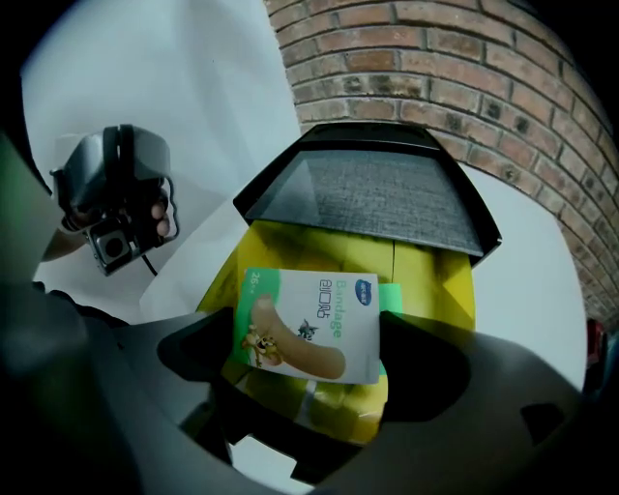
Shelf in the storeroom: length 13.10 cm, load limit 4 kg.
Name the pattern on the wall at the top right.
Brickwork
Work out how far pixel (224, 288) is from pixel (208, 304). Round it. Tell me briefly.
The segment joining pixel (224, 288) and pixel (208, 304) has a length of 2 centimetres.
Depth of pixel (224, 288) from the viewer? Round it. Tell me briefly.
The estimated depth of pixel (224, 288) from the camera is 12 centimetres.
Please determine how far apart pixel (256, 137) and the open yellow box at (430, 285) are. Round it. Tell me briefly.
From pixel (256, 137) to the open yellow box at (430, 285) it is 45 centimetres.
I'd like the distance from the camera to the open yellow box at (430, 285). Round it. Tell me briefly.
In this image, the depth of the open yellow box at (430, 285) is roughly 11 centimetres.
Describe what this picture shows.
A fisheye view shows a gripper's dark fingers around a small white and green bandage box above an open yellow container with a grey lid, with a brick wall behind and another device held by a hand at the left.
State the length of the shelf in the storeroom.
13.10 cm
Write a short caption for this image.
Gripper with a small bandage box
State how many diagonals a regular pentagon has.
A regular pentagon has five diagonals.
